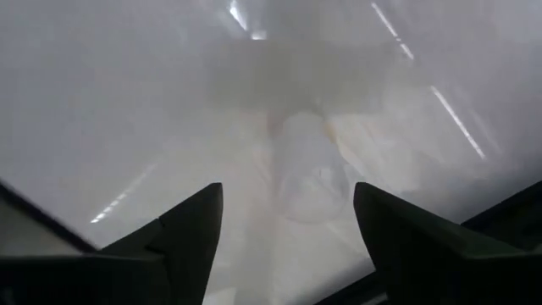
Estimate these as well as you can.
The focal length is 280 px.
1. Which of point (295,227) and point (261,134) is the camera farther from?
Point (295,227)
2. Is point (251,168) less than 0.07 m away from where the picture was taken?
No
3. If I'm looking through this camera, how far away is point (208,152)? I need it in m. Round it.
Approx. 0.17 m
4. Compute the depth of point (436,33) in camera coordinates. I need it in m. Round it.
Approx. 0.13 m
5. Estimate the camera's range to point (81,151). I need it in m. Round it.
Approx. 0.18 m
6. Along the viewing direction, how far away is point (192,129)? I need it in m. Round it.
Approx. 0.17 m
